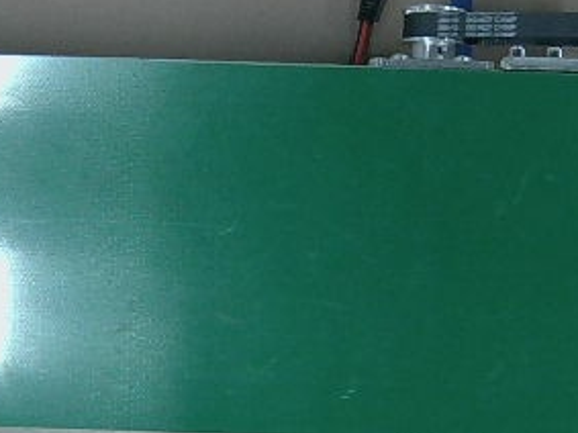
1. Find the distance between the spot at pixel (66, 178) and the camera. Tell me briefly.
Maybe 39.8 cm.
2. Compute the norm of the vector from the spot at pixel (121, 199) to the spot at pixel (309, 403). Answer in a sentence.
I get 11.3 cm.
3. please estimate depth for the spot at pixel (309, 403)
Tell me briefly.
Maybe 39.0 cm.
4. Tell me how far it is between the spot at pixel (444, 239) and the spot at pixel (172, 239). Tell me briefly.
Looks like 11.1 cm.
